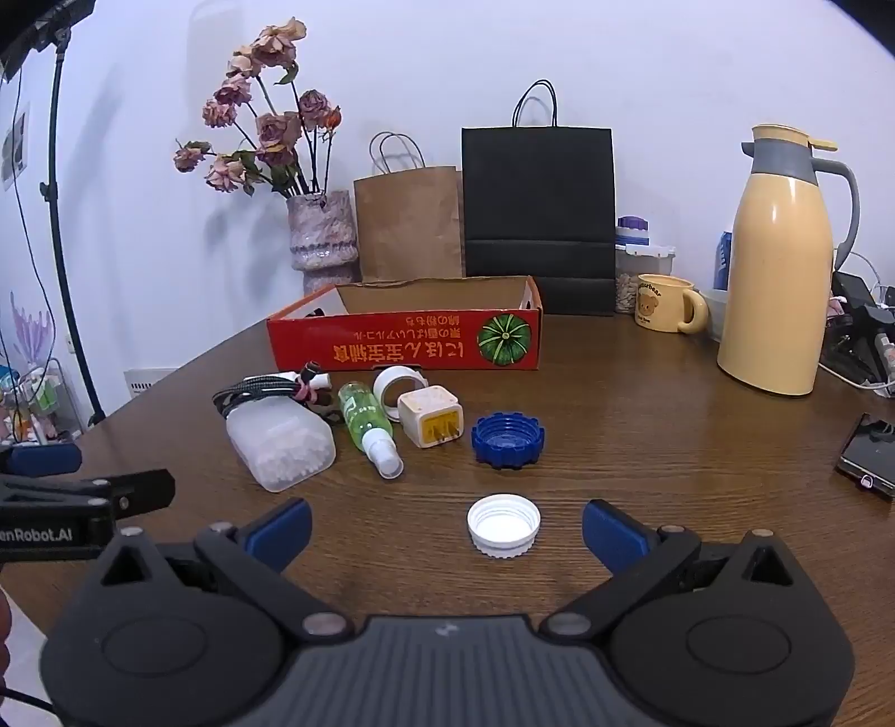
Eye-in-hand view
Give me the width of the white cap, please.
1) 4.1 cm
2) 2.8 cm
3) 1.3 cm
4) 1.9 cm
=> 1) 4.1 cm
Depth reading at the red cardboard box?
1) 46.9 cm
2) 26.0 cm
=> 1) 46.9 cm
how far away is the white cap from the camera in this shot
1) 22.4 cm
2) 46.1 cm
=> 1) 22.4 cm
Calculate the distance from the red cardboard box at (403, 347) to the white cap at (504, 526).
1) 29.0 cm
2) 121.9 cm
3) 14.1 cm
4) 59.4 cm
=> 1) 29.0 cm
